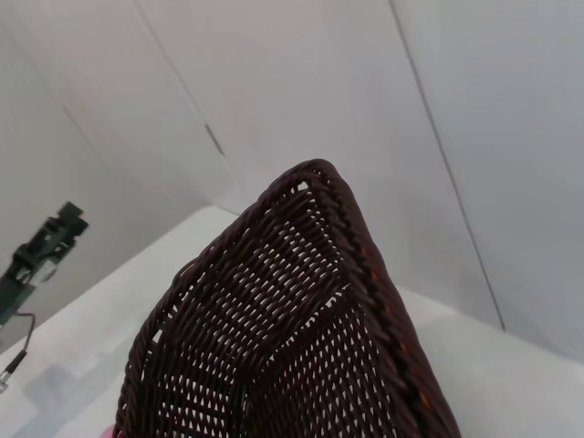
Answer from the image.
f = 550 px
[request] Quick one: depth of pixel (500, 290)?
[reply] Close to 44.1 centimetres.
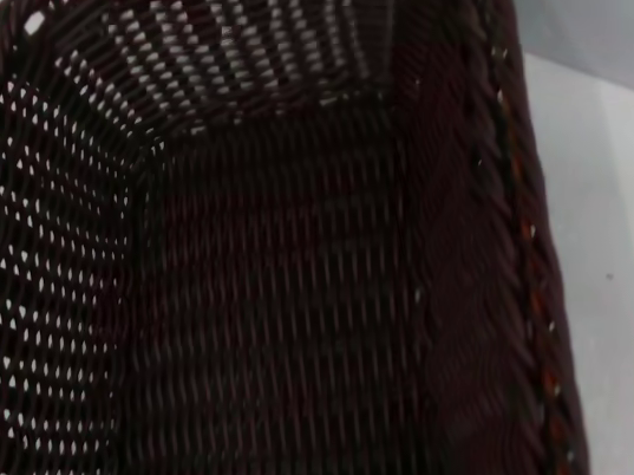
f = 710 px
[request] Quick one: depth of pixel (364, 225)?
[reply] Close to 32.3 centimetres.
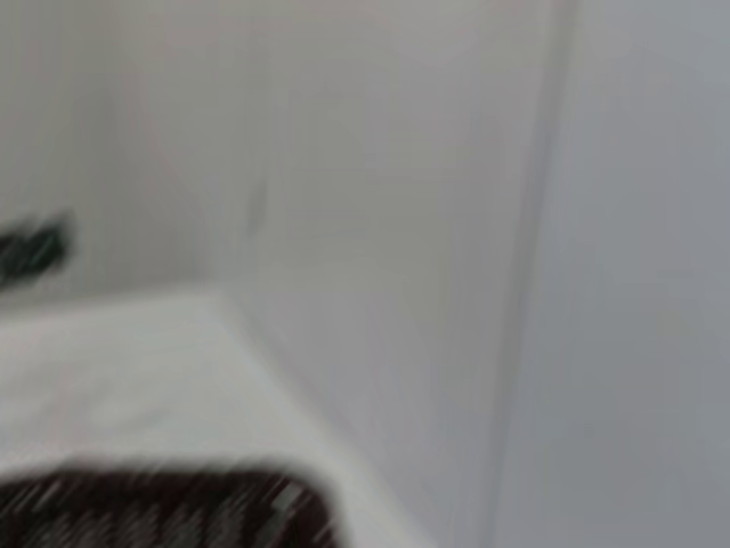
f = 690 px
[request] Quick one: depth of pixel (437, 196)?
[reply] Close to 45.2 centimetres.
